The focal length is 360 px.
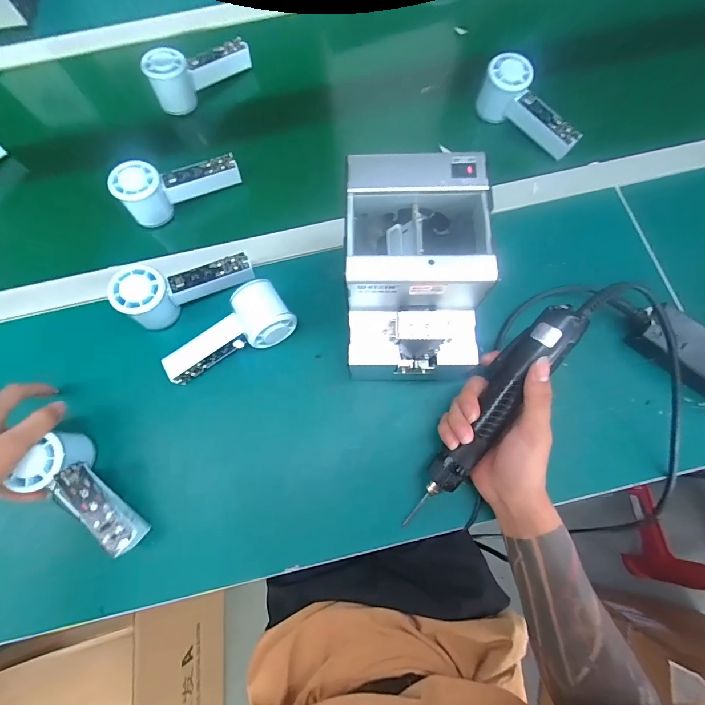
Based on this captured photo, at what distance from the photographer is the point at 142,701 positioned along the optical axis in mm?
622

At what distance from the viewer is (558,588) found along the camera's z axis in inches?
12.71

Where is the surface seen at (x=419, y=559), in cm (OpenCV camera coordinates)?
(8.5, 26.1, 45.4)

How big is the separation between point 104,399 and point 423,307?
39.7cm

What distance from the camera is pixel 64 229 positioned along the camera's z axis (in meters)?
0.65

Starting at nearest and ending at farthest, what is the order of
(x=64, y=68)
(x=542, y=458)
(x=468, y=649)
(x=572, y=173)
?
1. (x=542, y=458)
2. (x=468, y=649)
3. (x=572, y=173)
4. (x=64, y=68)

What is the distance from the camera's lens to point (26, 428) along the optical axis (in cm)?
32.8

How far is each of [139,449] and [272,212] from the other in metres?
0.38

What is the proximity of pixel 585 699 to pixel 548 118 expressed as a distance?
0.63 metres

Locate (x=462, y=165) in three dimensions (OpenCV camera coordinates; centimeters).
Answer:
(9.5, -16.2, 31.1)

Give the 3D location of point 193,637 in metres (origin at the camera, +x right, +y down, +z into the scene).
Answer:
(-0.356, 0.637, 0.806)

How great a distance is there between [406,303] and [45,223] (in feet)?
2.19

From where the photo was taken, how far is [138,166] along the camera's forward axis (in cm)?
43.9

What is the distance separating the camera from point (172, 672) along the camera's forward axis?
28.10 inches

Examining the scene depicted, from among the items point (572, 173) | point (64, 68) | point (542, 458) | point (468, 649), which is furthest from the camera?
point (64, 68)

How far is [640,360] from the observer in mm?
404

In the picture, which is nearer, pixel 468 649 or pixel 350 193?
pixel 350 193

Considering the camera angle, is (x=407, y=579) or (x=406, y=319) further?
(x=407, y=579)

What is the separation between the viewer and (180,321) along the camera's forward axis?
44.6 cm

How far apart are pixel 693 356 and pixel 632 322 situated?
0.207 feet

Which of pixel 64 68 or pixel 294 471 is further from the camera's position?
pixel 64 68

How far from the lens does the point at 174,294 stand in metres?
0.41

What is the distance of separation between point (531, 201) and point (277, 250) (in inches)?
13.48
